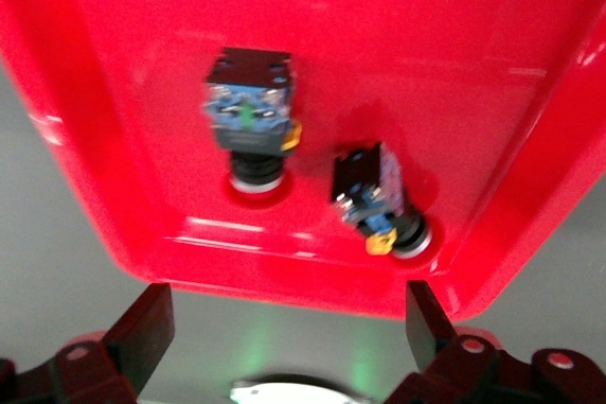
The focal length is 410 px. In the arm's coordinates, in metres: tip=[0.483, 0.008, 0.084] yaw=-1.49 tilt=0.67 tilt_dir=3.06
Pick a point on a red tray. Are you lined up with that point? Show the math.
Red tray: at (469, 33)
Going straight down, the gripper lands at: (317, 151)
Error right in the picture ≈ 0.067 m
Error up in the picture ≈ 0.076 m
Picture right, in the arm's axes = (cos(yaw), sin(yaw)) = (cos(-1.49), sin(-1.49)) = (0.081, -0.997)
Picture up, in the arm's axes = (-sin(yaw), cos(yaw)) = (0.997, 0.081)
Move = error right * picture right + error up * picture up = 0.067 * (0.081, -0.997) + 0.076 * (0.997, 0.081) = (0.081, -0.061) m
Goal = tip + move = (0.483, 0.008) + (0.081, -0.061) = (0.564, -0.053) m
Length of the move = sqrt(0.081^2 + (-0.061)^2) = 0.101 m
Lined up (within 0.02 m)? 0.101 >= 0.02, so no
